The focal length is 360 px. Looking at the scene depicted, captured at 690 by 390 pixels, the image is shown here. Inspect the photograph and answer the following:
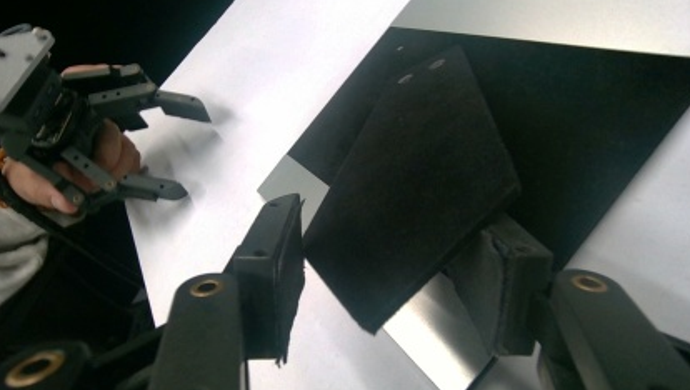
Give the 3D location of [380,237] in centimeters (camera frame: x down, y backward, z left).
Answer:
(1.0, -8.8, -0.9)

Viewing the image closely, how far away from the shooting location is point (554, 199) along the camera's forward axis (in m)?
0.122

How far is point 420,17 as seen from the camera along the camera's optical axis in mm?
218

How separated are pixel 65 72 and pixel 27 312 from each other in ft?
0.822

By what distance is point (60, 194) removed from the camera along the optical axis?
0.813ft

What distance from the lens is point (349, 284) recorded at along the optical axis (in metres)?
0.085

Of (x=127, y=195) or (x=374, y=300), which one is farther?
(x=127, y=195)

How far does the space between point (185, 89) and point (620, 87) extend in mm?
400

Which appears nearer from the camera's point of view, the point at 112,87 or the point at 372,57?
the point at 372,57

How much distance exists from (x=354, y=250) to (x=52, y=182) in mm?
257

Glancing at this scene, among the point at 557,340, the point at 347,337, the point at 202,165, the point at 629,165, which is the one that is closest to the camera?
the point at 557,340

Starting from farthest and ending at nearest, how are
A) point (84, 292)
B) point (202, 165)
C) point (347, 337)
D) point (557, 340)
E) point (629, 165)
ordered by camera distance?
point (84, 292) > point (202, 165) > point (347, 337) > point (629, 165) > point (557, 340)

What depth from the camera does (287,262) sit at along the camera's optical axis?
0.258 ft

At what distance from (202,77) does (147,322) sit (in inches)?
10.34

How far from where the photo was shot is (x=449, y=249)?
0.077m

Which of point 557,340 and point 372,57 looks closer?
point 557,340

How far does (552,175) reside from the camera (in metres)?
0.125

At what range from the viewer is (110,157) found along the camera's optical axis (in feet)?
0.958

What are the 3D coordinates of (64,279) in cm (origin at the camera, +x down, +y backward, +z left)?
(9.2, -39.3, 30.6)

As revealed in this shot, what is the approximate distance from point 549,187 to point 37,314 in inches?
18.52

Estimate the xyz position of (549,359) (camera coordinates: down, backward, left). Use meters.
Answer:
(0.029, -0.063, -0.036)

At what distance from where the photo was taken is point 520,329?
0.228ft

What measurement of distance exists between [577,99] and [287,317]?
0.130 m
